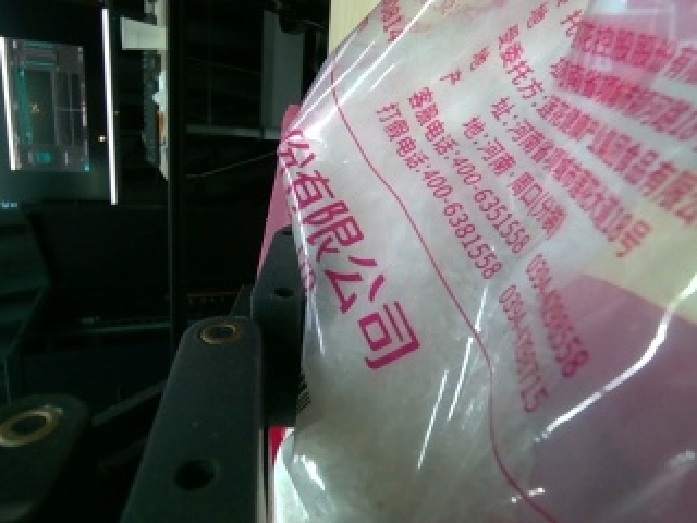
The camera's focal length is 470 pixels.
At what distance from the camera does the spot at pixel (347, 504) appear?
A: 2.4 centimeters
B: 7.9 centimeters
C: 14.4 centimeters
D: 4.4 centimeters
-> B
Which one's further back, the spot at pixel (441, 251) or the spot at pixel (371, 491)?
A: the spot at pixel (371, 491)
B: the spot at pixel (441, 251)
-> B
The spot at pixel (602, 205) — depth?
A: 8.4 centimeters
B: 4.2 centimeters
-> A
